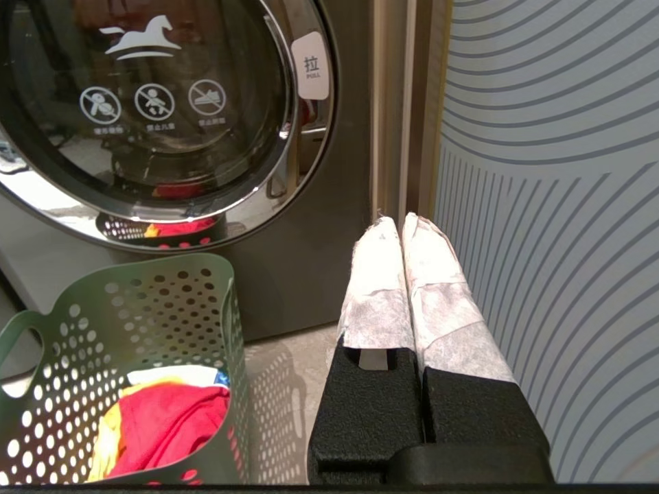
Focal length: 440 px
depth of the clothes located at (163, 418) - 73.7 cm
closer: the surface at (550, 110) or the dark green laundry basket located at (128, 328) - The surface at (550, 110)
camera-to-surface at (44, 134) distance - 66.5 cm
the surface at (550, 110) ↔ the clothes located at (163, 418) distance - 72.7 cm
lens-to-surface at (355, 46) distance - 67.9 cm
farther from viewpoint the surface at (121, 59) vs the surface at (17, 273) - The surface at (17, 273)
